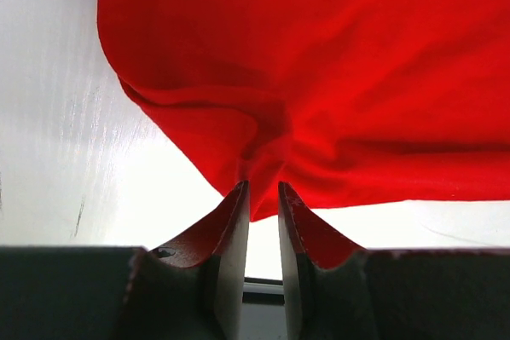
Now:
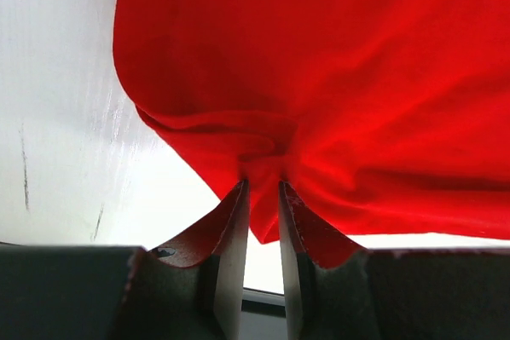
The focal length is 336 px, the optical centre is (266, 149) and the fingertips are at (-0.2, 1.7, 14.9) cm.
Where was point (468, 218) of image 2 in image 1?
[439, 182]
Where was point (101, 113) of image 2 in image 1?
[82, 96]
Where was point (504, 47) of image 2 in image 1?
[462, 13]
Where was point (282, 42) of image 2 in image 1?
[264, 12]
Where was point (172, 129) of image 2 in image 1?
[158, 104]
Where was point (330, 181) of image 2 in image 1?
[313, 153]
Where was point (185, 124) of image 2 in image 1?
[171, 100]
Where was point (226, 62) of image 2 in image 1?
[210, 36]
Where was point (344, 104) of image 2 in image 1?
[323, 73]
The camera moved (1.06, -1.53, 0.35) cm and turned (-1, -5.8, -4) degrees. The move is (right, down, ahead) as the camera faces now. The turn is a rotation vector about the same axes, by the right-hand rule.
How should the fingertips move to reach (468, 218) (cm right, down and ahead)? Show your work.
Match in image 1: (439, 182)
Lens distortion: small
Without the rotation = (439, 182) rotated by (1, 5.8, 4) degrees = (481, 192)
Disparity in y = 192 - 218 = -26 px
Pixels from centre = 192 - 149 = 43 px
Depth = (focal length * move down - pixels from centre * move ahead) / disparity = (336 * (-1.53) - 43 * 0.35) / (-26) = (-514.08 - 15.05) / (-26) = -529.13 / (-26) = 20.4 cm
Right of the camera ~ 12.5 cm
Down from the camera ~ 4.2 cm
From the fingertips = (right, down, depth) - fingertips = (12.5, 4.2, 20.4) - (-0.2, 1.7, 14.9) = (12.7, 2.5, 5.5) cm
Would closing now pinch that exact spot? no
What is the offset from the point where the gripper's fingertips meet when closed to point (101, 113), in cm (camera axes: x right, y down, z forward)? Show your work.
Match in image 1: (82, 96)
Lens distortion: small
Without the rotation = (82, 96) rotated by (1, 5.8, 4) degrees = (128, 82)
Disparity in y = 82 - 113 = -31 px
Pixels from centre = 82 - 149 = -67 px
Depth = (focal length * move down - pixels from centre * move ahead) / disparity = (336 * (-1.53) - (-67) * 0.35) / (-31) = (-514.08 - (-23.45)) / (-31) = -490.63 / (-31) = 15.8 cm
Right of the camera = (x - centre x) * depth / focal length = (101 - 266) * 15.8 / 336 = -7.8 cm
Down from the camera = (y - centre y) * depth / focal length = (113 - 149) * 15.8 / 336 = -1.7 cm
From the fingertips = (right, down, depth) - fingertips = (-7.8, -1.7, 15.8) - (-0.2, 1.7, 14.9) = (-7.6, -3.4, 0.9) cm
Would closing now pinch that exact spot? no
